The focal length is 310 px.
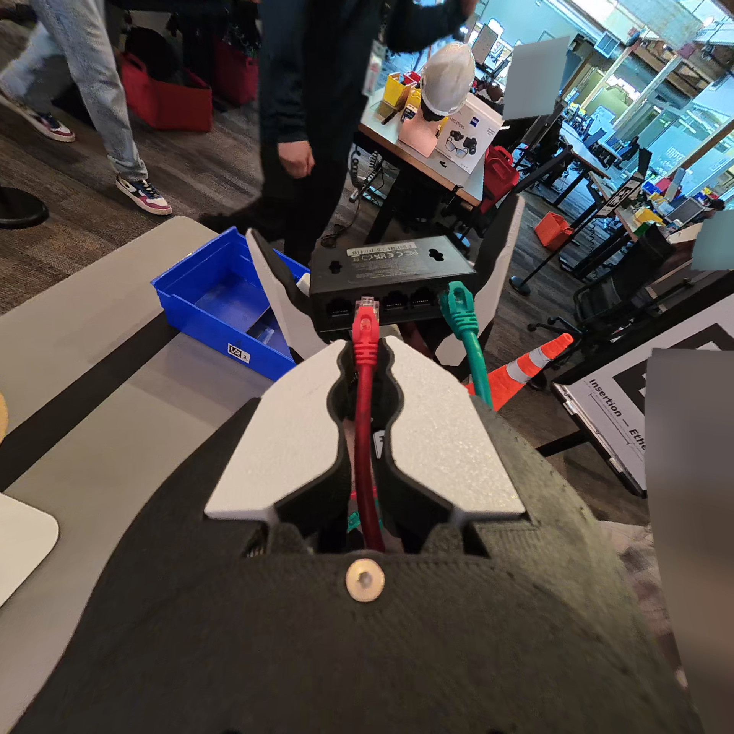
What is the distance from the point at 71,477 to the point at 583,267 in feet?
15.572

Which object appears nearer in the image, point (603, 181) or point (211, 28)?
point (211, 28)

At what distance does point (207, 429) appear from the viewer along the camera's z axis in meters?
0.472

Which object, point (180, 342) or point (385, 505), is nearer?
point (385, 505)

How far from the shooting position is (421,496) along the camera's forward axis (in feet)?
0.216

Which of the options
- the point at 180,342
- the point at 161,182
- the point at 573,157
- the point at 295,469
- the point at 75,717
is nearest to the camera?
the point at 75,717

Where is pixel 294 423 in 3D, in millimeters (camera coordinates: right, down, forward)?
(-20, 15, 83)

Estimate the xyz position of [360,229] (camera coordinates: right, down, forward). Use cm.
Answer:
(-5.2, -106.3, 238.2)

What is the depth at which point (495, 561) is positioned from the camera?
5.5cm

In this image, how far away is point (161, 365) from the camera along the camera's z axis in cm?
49.5

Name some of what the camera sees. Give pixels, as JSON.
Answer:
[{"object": "red cord", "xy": [363, 421]}]

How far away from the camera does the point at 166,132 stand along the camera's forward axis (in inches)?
80.07

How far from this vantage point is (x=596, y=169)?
4147 mm

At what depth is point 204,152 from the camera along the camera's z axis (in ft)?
6.851

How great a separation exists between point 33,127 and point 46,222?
0.751 m

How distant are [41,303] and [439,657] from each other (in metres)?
0.681

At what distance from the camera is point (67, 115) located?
1.754 meters

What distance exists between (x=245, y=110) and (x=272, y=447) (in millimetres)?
3567
